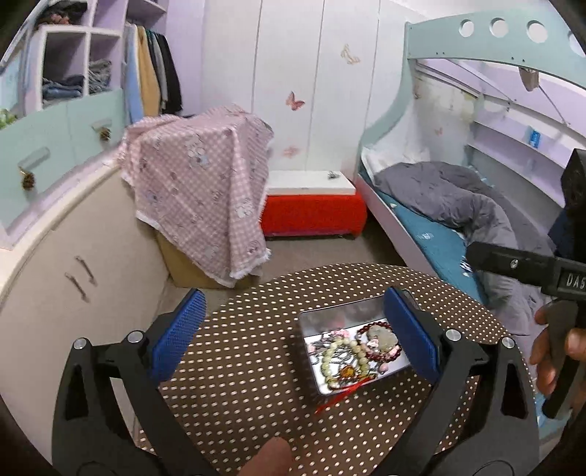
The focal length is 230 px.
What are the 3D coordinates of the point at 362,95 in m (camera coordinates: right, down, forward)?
(0.466, -0.897, 1.316)

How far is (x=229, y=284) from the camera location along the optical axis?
41.52 inches

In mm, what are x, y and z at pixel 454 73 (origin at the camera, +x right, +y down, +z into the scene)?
(1284, -1220, 1142)

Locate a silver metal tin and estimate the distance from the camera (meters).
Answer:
[318, 319], 0.234 meters

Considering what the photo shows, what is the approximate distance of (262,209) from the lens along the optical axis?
1281 millimetres

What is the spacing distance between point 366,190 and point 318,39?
107.4 centimetres

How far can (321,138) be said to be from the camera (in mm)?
1480

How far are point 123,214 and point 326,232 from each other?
1.20 metres

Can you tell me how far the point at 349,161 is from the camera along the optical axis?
1599 mm

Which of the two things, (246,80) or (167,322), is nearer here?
(167,322)

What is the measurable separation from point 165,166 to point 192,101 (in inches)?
26.35

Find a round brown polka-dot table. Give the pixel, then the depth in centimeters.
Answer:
(256, 348), 24.4 centimeters

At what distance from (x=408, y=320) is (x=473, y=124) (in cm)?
230.2

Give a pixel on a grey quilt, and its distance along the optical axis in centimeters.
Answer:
[457, 204], 94.2 centimeters

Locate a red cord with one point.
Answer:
(337,397)

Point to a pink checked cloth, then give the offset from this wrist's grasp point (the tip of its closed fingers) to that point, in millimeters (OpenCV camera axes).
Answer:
[197, 186], offset (-365, -185, 667)

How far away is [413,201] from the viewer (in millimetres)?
1130

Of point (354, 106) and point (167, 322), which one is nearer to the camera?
point (167, 322)

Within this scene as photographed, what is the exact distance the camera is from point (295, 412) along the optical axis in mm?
179

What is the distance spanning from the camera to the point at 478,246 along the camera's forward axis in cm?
11.5

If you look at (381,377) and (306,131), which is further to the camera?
(306,131)

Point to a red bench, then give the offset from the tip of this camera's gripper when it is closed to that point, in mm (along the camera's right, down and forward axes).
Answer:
(314,212), offset (128, -120, 1262)

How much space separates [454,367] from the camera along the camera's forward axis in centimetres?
4.8
